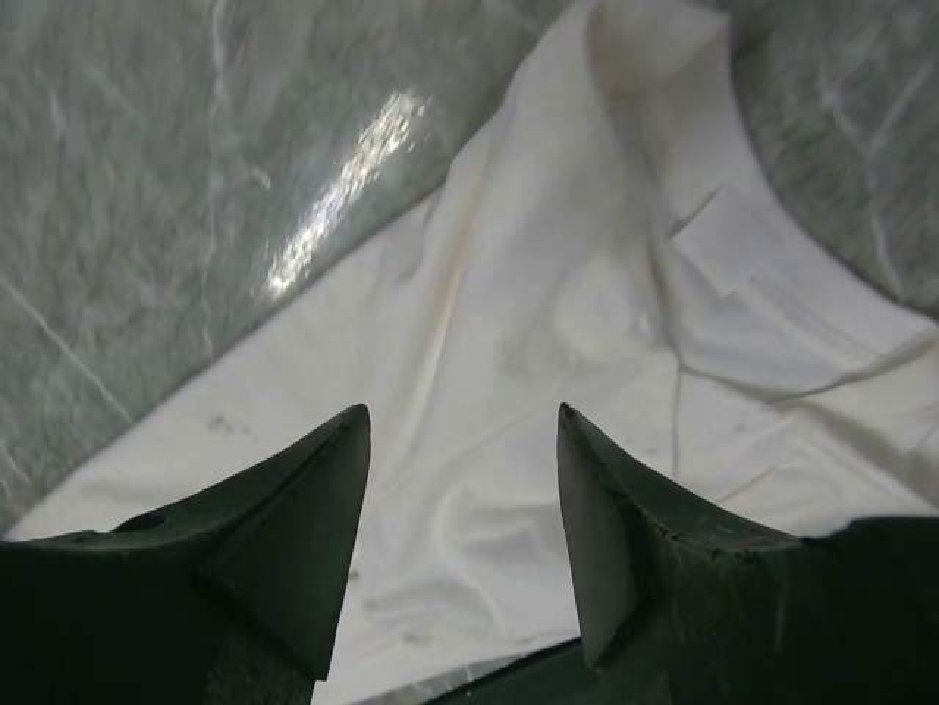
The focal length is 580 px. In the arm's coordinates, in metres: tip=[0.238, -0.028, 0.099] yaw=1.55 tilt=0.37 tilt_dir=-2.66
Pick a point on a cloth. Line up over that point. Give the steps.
Cloth: at (605, 260)
Going straight down, the gripper lands at: (513, 277)
Error right in the image ≈ 0.035 m
Error up in the image ≈ 0.009 m
Image right, in the arm's axes = (cos(yaw), sin(yaw)) = (cos(1.55), sin(1.55)) = (0.021, 1.000)
Image up, in the arm's axes = (-sin(yaw), cos(yaw)) = (-1.000, 0.021)
Move = error right × image right + error up × image up = 0.035 × (0.021, 1.000) + 0.009 × (-1.000, 0.021) = (-0.008, 0.035) m
Target = tip + move = (0.238, -0.028) + (-0.008, 0.035) = (0.230, 0.007) m
Distance to move = √((-0.008)² + 0.035²) = 0.036 m
Lined up to begin with (within 0.02 m)? 0.036 ≥ 0.02, so no
